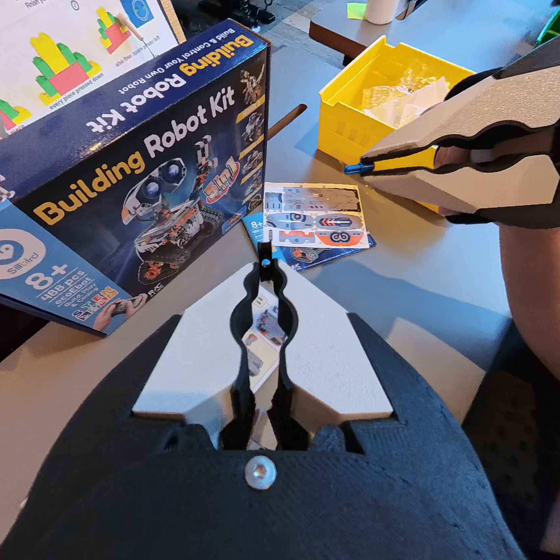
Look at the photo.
> What's nearer the camera in this picture, the spot at pixel (321, 19) or the spot at pixel (367, 368)?
The spot at pixel (367, 368)
> Compute the depth of the spot at pixel (380, 119) in camera coordinates.
0.490 meters
> Please give distance of the spot at pixel (367, 368) from the spot at pixel (321, 19).
0.901 meters
